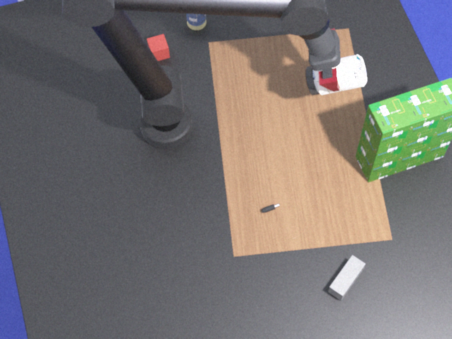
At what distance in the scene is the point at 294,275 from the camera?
1639mm

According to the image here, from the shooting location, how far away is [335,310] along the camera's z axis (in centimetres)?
160.7

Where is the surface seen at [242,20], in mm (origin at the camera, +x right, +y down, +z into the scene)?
(37, -332, 1904)

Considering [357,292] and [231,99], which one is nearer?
[357,292]

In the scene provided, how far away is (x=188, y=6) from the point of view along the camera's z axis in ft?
4.593

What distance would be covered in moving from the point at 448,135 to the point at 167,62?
2.024 feet

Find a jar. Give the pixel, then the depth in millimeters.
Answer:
(345, 73), 1637 millimeters

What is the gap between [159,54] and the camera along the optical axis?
1843 mm

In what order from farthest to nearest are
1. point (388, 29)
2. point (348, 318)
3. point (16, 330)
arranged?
point (16, 330)
point (388, 29)
point (348, 318)

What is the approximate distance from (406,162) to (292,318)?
15.19 inches

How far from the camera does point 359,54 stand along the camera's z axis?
1858 millimetres

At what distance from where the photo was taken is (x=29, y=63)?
6.115 feet

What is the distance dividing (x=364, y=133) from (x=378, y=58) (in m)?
0.279

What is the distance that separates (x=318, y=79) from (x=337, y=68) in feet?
0.141

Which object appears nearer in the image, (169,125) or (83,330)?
(83,330)

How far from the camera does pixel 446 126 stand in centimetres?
160.9

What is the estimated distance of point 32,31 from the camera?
6.240 ft

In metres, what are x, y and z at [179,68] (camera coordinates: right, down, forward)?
(-0.100, -0.219, 1.851)
